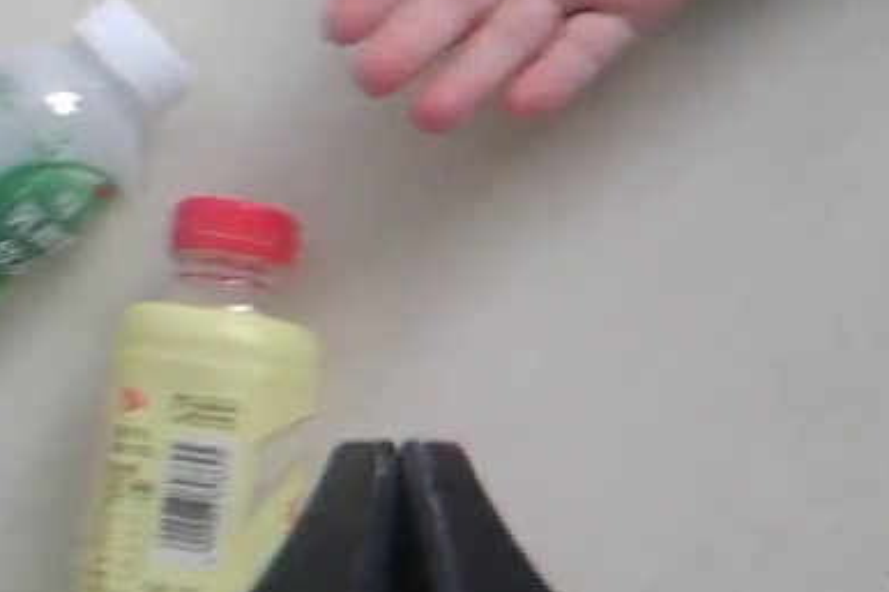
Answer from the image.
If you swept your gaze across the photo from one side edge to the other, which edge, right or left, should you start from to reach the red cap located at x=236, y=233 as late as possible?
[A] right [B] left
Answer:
A
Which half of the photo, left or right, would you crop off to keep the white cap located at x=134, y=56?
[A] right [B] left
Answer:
A
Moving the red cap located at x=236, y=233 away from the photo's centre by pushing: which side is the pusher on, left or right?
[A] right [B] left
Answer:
A
